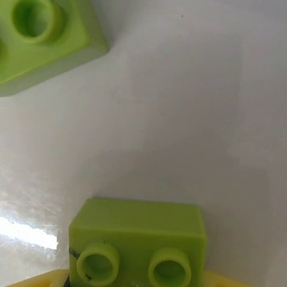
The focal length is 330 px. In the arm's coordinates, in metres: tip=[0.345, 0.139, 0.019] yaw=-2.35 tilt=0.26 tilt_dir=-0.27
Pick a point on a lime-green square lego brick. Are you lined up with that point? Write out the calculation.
Lime-green square lego brick: at (139, 253)
Going straight down, the gripper lands at: (133, 285)
Gap right in the image ~ 0.003 m
Gap up in the image ~ 0.018 m
Image right, in the arm's axes = (cos(yaw), sin(yaw)) = (cos(-2.35), sin(-2.35)) = (-0.703, -0.711)
Image up, in the arm's axes = (-sin(yaw), cos(yaw)) = (0.711, -0.703)
Move = gap right * image right + gap up * image up = 0.003 * (-0.703, -0.711) + 0.018 * (0.711, -0.703) = (0.011, -0.015) m
Target = tip + move = (0.345, 0.139) + (0.011, -0.015) = (0.356, 0.124) m
Distance to move = sqrt(0.011**2 + (-0.015)**2) = 0.019 m
Lined up (within 0.02 m)? 0.019 < 0.02, so yes
